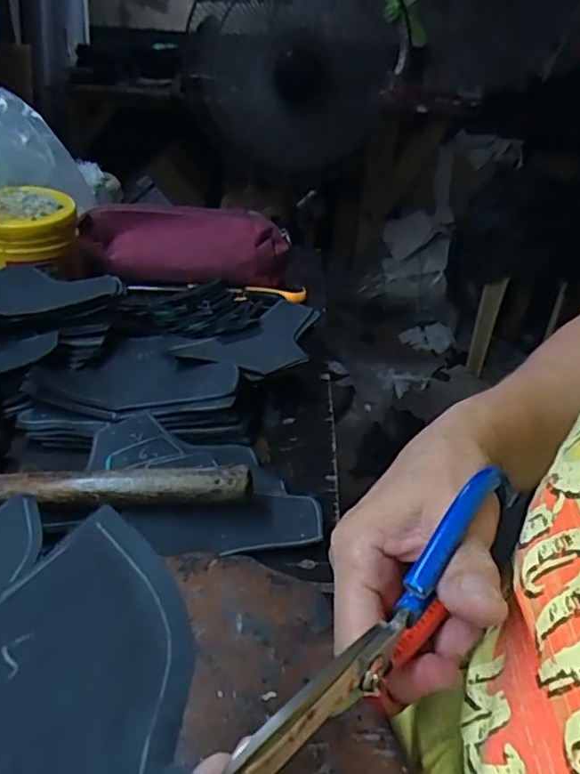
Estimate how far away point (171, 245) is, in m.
0.594
